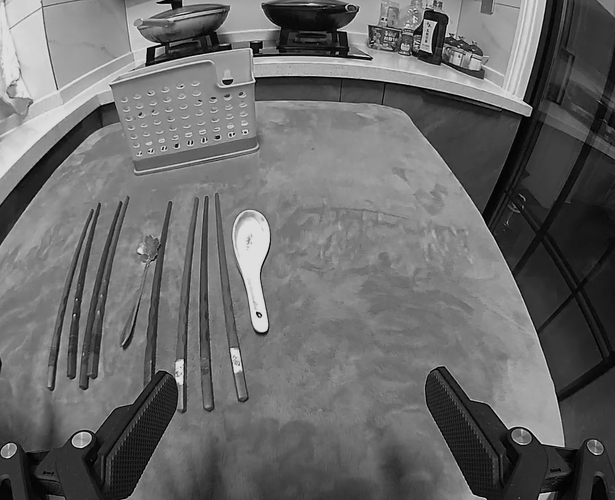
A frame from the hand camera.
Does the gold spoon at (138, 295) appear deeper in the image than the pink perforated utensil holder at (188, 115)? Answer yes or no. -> No.
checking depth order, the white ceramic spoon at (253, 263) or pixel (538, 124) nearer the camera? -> white ceramic spoon at (253, 263)
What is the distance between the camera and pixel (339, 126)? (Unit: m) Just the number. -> 0.493
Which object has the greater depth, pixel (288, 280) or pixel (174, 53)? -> pixel (174, 53)
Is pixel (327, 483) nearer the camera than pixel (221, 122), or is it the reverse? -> pixel (327, 483)
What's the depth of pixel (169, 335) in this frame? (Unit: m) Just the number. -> 0.222
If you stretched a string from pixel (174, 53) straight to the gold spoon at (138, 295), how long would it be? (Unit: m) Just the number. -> 0.973
